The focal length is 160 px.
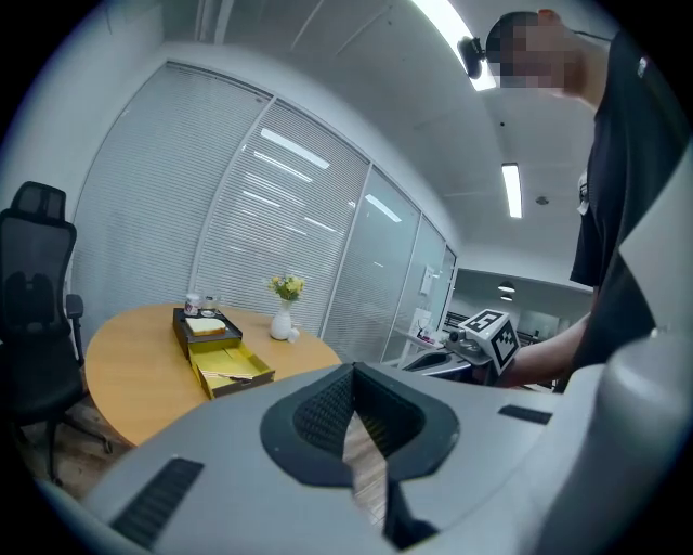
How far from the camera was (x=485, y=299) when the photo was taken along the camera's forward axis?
3.26m

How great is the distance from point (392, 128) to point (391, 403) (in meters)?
2.65

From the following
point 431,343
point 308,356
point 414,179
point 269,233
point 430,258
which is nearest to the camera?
point 308,356

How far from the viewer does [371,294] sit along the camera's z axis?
184.4cm

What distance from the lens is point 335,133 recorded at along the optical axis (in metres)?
1.23

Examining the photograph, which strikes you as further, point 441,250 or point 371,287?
point 441,250

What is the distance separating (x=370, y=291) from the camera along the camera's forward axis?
5.999 ft

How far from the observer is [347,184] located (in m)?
1.43

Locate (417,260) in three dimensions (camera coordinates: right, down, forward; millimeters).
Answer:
(1018, -266, 2330)

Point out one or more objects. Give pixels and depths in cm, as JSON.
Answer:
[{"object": "box", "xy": [222, 364], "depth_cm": 40.5}]

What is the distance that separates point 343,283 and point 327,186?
0.90 m

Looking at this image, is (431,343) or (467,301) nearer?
(431,343)

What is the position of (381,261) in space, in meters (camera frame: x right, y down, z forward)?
(0.374, -0.193, 1.861)

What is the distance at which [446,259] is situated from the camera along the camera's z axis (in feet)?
10.25

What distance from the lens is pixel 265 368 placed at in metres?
0.44

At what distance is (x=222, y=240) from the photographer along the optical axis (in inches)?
36.08

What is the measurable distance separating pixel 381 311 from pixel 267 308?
133.8 centimetres

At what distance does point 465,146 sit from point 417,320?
2538 millimetres
